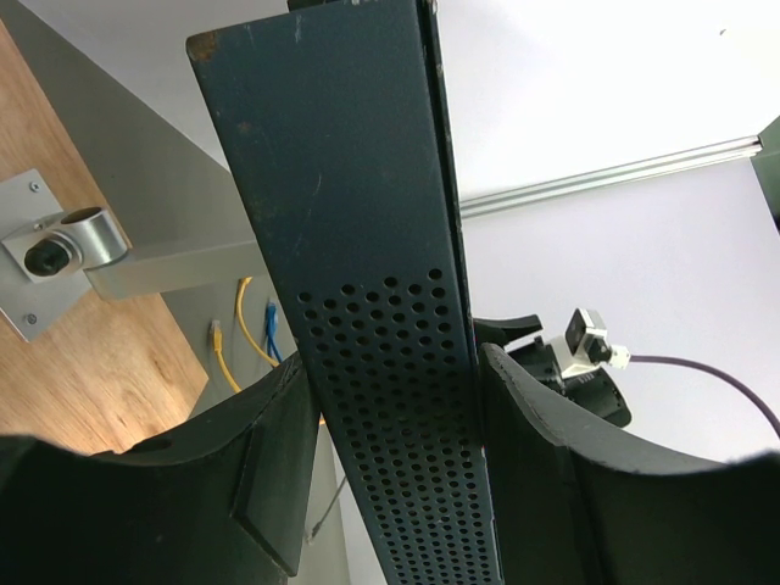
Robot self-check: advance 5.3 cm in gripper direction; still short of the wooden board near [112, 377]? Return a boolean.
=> true
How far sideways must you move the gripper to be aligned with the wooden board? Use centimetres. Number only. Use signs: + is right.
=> -24.5
